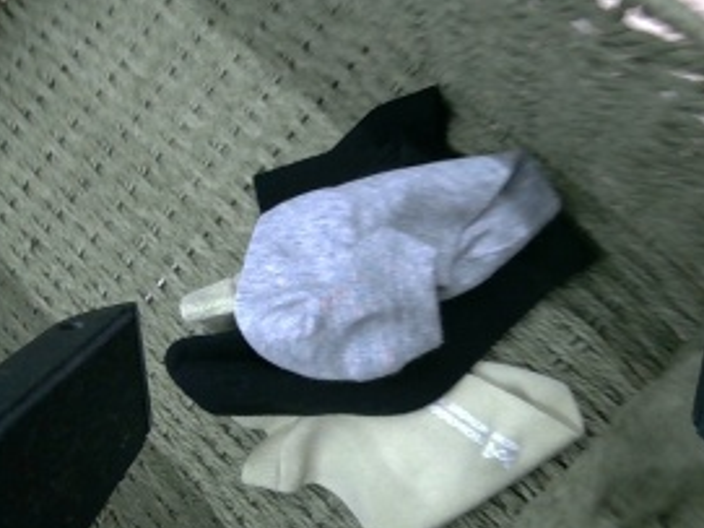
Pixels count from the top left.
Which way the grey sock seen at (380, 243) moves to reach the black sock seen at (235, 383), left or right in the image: left.
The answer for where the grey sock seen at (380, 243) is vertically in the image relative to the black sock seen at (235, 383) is up.
